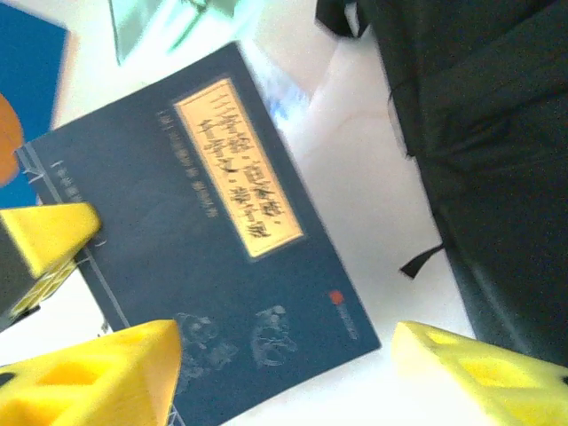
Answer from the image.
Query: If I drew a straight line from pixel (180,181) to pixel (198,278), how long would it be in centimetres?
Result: Straight line: 5.2 cm.
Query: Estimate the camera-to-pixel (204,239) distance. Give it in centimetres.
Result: Maybe 18.6 cm.
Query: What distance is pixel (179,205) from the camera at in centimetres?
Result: Estimated at 18.5 cm.
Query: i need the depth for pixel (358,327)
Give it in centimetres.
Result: Around 19.0 cm.
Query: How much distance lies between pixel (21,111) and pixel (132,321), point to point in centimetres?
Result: Roughly 47.1 cm in a straight line.
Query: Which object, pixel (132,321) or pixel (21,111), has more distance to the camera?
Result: Pixel (21,111) is deeper.
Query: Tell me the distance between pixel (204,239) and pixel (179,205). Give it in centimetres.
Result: Estimated: 2.2 cm.
